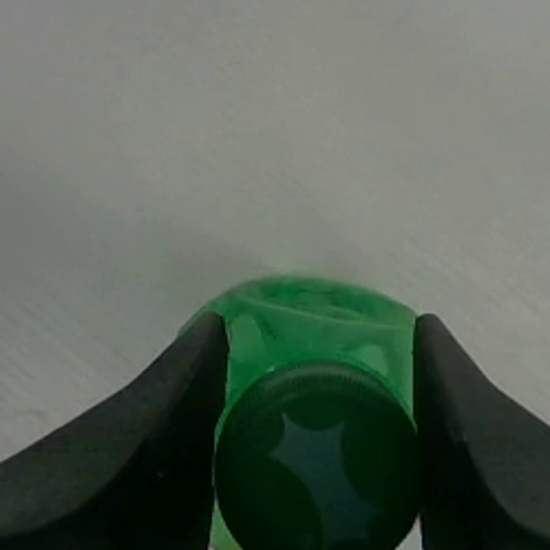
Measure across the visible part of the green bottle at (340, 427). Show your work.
Actual size ~ 2.6 cm
Edges: (216, 431), (413, 425)
Apparent size = sqrt((413 - 216)**2 + (431 - 425)**2) = 197 px
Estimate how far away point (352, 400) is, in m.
0.105
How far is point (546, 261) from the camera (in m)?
0.324
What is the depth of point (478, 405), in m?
0.105
